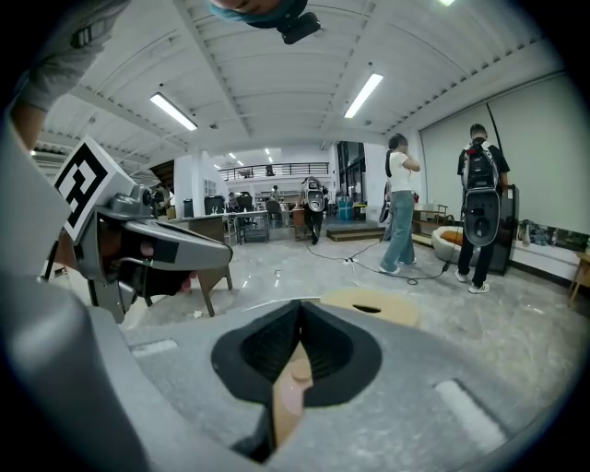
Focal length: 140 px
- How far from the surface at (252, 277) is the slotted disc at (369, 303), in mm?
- Roughly 1635 millimeters.
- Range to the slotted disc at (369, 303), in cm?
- About 29.2 centimeters from the camera.
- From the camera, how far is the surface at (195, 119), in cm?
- The camera is 212.8 centimeters from the surface at (195, 119).
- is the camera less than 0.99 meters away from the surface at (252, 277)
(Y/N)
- N
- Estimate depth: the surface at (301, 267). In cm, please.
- 190.1 centimeters or so.
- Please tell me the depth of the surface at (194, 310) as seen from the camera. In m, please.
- That's 0.981 meters.
